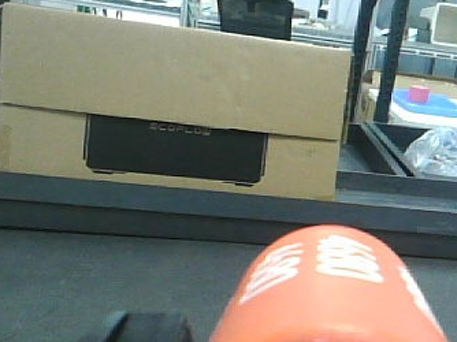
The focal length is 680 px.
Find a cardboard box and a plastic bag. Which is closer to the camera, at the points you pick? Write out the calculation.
Cardboard box: at (115, 100), depth ≈ 89.1 cm
Plastic bag: at (446, 155), depth ≈ 172.6 cm
Depths: 89.1 < 172.6
Answer: cardboard box
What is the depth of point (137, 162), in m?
0.916
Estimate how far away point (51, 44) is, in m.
0.866
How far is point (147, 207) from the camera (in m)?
0.911
